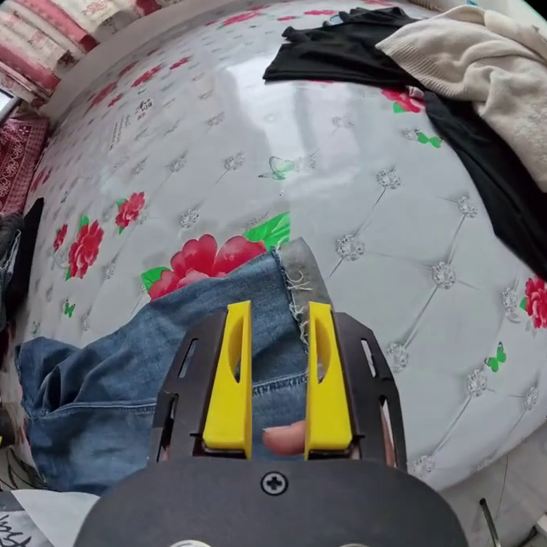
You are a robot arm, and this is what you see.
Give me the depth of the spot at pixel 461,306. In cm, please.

21.7 centimeters

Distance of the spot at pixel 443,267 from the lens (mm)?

235 millimeters

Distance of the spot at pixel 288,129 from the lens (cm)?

35.0 centimeters

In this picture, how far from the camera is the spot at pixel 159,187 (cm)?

38.9 centimeters

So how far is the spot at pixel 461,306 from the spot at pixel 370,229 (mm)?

150 millimeters

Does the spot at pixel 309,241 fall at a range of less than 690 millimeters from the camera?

yes

